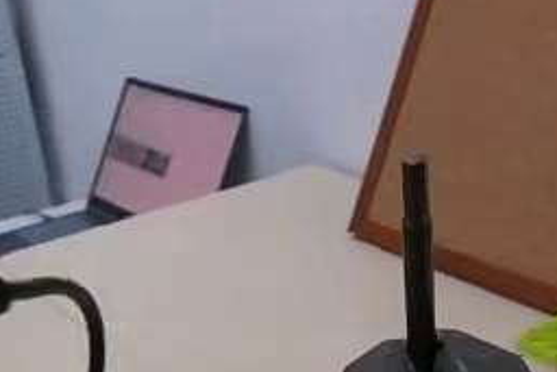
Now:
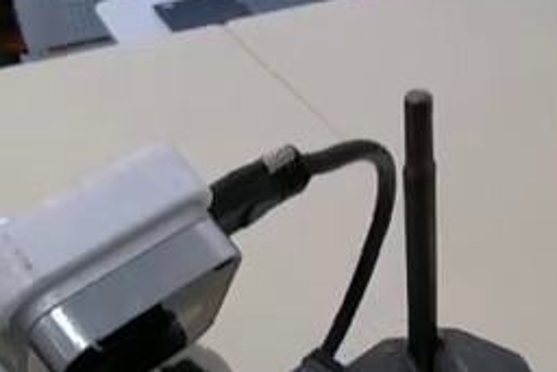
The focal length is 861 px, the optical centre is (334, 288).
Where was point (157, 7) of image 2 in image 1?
out of view
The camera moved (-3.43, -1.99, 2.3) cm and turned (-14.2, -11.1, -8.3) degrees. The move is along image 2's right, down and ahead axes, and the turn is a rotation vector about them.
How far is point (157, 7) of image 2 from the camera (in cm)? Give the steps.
Match in image 1: out of view, so can't triangulate
Depth ≈ 115.1 cm
